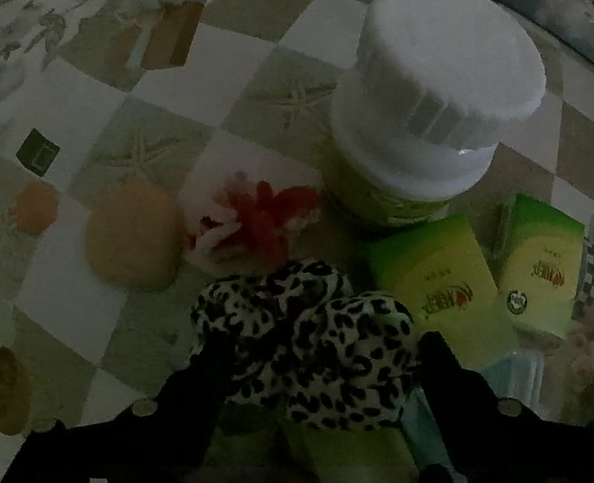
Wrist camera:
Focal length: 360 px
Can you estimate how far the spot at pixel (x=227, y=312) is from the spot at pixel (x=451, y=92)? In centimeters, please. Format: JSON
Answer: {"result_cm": 10.6}
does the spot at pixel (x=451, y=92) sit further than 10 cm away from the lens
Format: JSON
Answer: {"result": false}
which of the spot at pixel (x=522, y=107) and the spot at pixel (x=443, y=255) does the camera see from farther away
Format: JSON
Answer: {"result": "spot at pixel (x=443, y=255)"}
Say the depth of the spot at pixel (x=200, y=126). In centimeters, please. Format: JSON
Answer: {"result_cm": 17.7}
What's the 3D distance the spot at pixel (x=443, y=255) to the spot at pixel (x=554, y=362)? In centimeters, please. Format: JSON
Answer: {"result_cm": 10.1}
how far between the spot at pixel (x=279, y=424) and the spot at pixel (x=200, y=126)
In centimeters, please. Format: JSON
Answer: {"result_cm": 15.2}
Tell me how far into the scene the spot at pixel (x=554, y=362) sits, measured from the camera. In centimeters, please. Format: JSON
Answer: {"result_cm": 15.0}
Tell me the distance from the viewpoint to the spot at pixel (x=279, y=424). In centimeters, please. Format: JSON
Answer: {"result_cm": 14.6}
